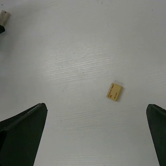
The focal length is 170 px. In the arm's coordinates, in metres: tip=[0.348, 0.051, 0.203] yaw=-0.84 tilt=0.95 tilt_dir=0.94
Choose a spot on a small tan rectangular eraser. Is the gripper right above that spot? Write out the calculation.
Small tan rectangular eraser: at (114, 91)
Going straight down, the gripper lands at: (125, 100)
Gap right in the picture ~ -0.020 m
Gap up in the picture ~ 0.017 m
Picture right, in the arm's axes = (cos(yaw), sin(yaw)) = (cos(-0.84), sin(-0.84)) = (0.667, -0.745)
Picture up, in the arm's axes = (-sin(yaw), cos(yaw)) = (0.745, 0.667)
Move = gap right * picture right + gap up * picture up = -0.020 * (0.667, -0.745) + 0.017 * (0.745, 0.667) = (-0.001, 0.026) m
New position = tip + move = (0.348, 0.051) + (-0.001, 0.026) = (0.347, 0.077) m
Distance to move = sqrt((-0.001)**2 + 0.026**2) = 0.026 m
Lined up (within 0.02 m)? 0.026 >= 0.02, so no
